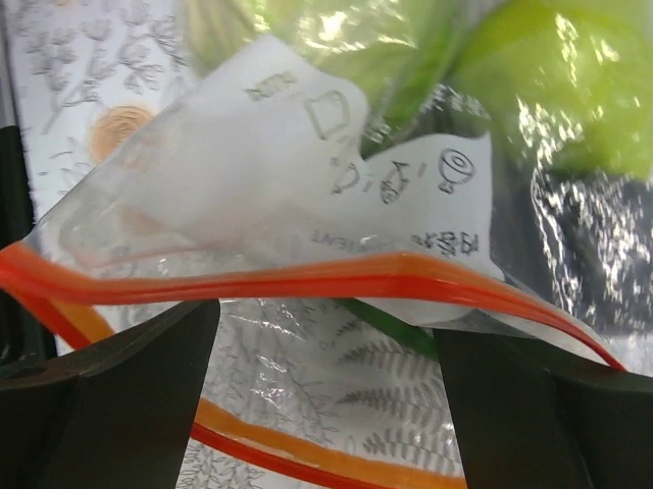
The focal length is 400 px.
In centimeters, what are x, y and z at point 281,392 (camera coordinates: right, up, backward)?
(-2.1, -6.6, -18.5)

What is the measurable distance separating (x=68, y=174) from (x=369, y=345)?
0.587 ft

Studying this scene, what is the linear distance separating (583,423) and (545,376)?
0.040 ft

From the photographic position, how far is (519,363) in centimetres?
8.2

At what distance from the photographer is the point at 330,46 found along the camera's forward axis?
190mm

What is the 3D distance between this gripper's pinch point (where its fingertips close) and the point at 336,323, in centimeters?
4.1

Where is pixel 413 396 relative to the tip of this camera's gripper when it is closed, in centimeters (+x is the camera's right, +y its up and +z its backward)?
(4.0, -4.7, -3.0)

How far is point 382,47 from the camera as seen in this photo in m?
0.188

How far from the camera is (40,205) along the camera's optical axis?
0.209m

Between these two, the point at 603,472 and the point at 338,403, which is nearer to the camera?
the point at 603,472

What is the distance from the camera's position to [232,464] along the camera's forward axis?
182 millimetres

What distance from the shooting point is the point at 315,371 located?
185 millimetres

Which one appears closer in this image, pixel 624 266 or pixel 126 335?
pixel 126 335

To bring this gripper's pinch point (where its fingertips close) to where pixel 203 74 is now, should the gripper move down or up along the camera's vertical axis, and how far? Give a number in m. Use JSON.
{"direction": "up", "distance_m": 0.111}

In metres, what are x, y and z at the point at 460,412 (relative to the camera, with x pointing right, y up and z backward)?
(0.039, -0.048, -0.116)

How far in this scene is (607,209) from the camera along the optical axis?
166 mm

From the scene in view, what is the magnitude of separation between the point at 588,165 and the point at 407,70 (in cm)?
8.7

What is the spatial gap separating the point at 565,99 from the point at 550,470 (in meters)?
0.141

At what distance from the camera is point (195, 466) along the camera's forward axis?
18.4cm

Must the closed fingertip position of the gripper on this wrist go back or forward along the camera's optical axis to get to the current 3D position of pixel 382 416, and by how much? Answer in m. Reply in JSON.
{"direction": "forward", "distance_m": 0.030}

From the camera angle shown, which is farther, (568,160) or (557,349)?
(568,160)

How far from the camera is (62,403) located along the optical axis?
0.064m

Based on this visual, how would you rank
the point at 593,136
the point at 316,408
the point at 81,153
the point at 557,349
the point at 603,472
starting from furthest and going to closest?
1. the point at 81,153
2. the point at 316,408
3. the point at 593,136
4. the point at 557,349
5. the point at 603,472

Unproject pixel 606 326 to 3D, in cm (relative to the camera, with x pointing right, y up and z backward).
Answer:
(12.1, -3.4, -17.1)

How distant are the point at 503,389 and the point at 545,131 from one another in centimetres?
11.8

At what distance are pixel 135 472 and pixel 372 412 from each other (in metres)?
0.115

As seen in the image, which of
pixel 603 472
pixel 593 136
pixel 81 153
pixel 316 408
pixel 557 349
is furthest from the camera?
pixel 81 153
